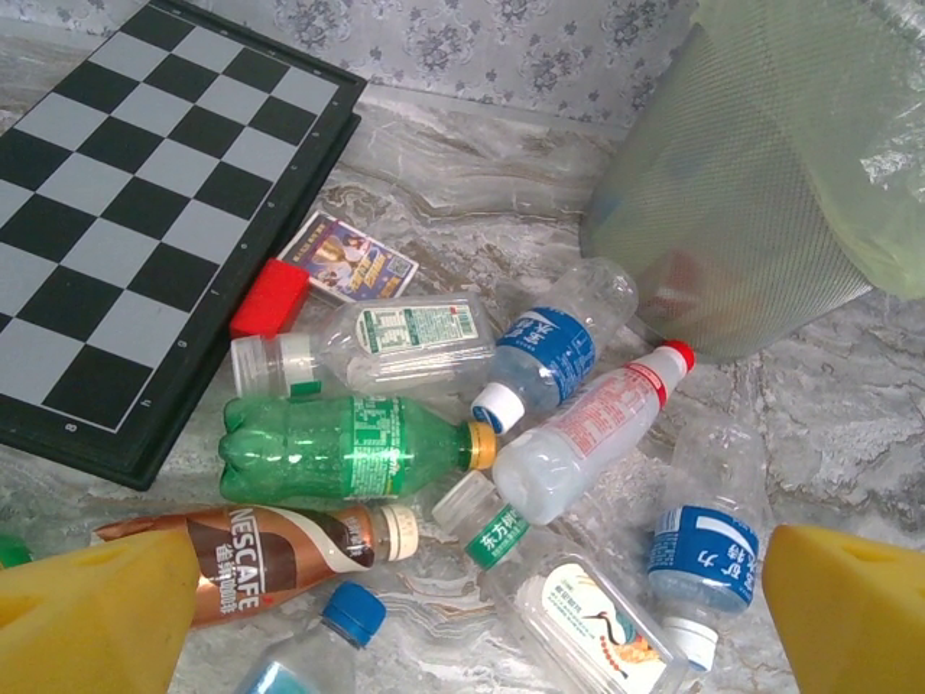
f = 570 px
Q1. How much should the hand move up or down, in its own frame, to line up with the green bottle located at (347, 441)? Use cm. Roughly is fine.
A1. down: 11

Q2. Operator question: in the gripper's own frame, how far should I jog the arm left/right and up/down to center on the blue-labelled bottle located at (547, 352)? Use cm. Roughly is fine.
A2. right: 5, down: 9

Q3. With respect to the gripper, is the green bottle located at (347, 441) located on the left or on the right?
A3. left

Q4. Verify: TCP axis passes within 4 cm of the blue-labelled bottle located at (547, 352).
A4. no

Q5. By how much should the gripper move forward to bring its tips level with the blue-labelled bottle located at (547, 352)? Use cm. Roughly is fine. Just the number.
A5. 27

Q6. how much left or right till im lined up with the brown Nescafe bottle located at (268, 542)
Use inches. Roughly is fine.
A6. left: 4

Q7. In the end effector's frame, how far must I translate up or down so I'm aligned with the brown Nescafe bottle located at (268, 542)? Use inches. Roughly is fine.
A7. down: 5

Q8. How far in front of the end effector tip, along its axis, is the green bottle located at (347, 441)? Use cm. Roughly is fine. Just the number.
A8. 19

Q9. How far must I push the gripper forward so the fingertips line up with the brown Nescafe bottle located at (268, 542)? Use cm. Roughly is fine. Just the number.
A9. 14

